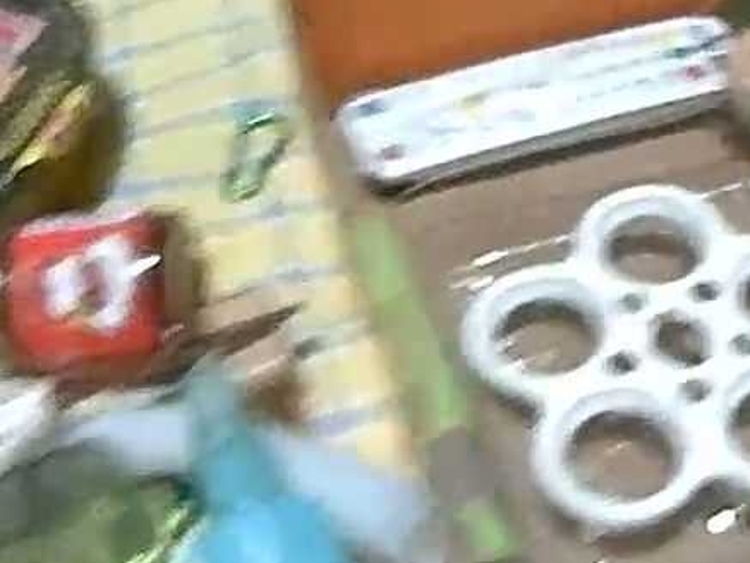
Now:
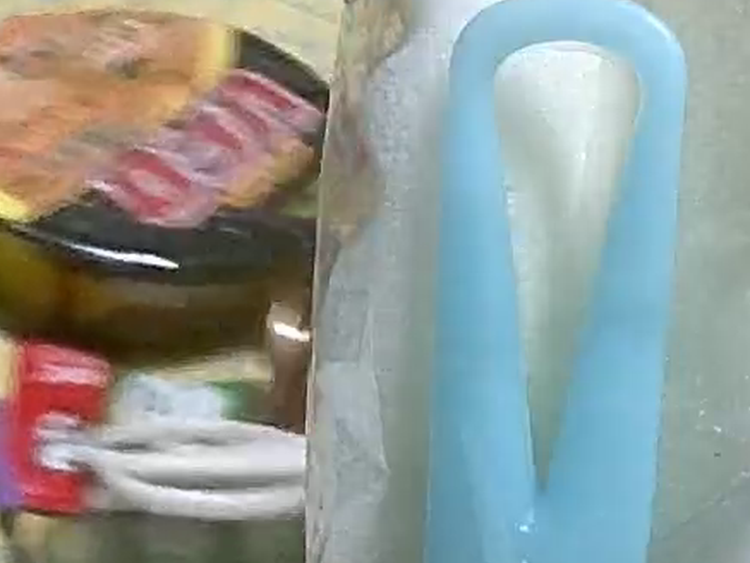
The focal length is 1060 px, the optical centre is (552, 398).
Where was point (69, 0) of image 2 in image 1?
out of view
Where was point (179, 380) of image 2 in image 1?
out of view
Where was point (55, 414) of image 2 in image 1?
out of view
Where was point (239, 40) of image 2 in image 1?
out of view
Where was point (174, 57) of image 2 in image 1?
out of view
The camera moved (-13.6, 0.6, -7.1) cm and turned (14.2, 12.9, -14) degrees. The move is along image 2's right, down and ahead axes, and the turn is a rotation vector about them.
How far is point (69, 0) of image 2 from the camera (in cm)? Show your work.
In image 1: out of view, so can't triangulate
Estimated depth: about 45.8 cm
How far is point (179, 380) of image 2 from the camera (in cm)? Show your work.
In image 1: out of view, so can't triangulate
Estimated depth: about 32.2 cm
